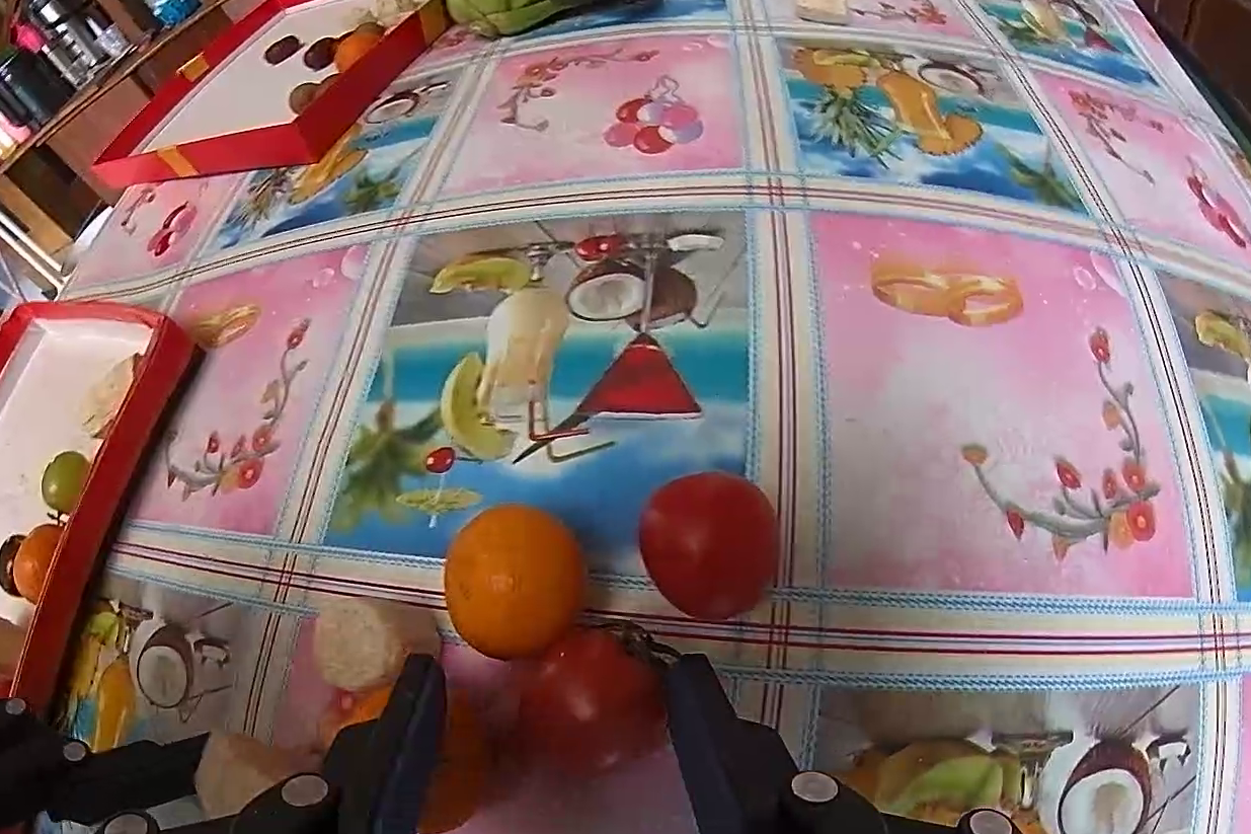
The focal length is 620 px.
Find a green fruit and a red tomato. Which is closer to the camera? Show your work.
Green fruit: pixel (68, 469), depth ≈ 21.0 cm
Red tomato: pixel (710, 538), depth ≈ 12.7 cm
Compare the depths: 12.7 < 21.0
Closer to the camera: red tomato
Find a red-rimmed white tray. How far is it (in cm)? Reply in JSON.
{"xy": [46, 355], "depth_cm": 28.6}
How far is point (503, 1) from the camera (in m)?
0.261
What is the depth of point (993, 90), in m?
0.186
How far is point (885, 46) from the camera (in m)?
0.212
